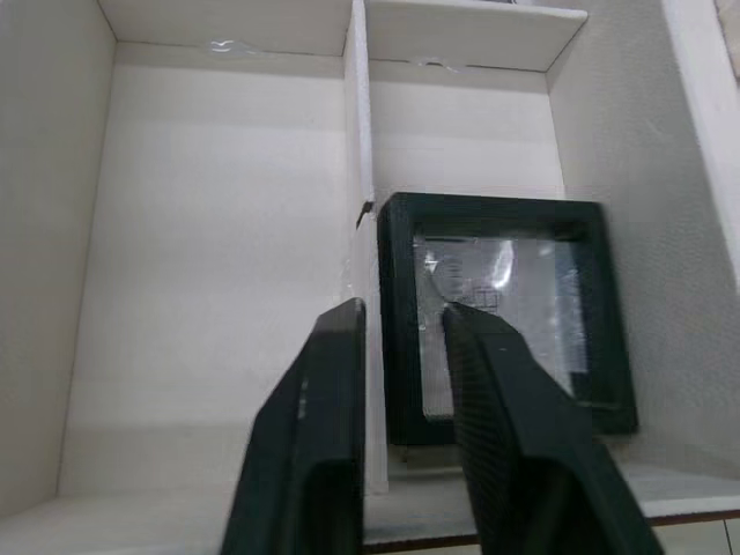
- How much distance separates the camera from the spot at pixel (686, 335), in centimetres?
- 11.4 centimetres or so.
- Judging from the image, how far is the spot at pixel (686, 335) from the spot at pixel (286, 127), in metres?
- Close to 0.129 metres.
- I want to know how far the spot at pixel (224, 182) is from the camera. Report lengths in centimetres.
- Roughly 13.9 centimetres.
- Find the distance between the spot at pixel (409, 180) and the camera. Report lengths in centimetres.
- About 14.7 centimetres.
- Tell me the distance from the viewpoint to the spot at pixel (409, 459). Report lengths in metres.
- Approximately 0.121 metres.
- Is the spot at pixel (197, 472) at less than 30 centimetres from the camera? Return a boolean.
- true
